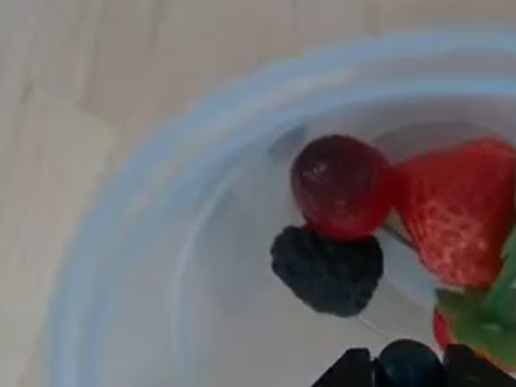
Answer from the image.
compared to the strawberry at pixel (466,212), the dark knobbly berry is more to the left in this shot.
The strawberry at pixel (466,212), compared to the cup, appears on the right side in the image.
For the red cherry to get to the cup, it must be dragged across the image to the left.
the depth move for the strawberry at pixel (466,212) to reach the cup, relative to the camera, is farther
